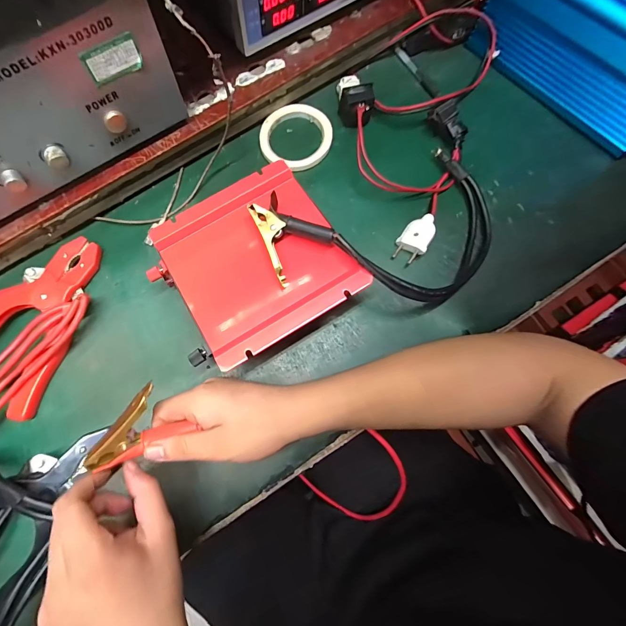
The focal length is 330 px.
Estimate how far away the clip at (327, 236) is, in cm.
34.9
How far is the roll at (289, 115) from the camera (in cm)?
43.8
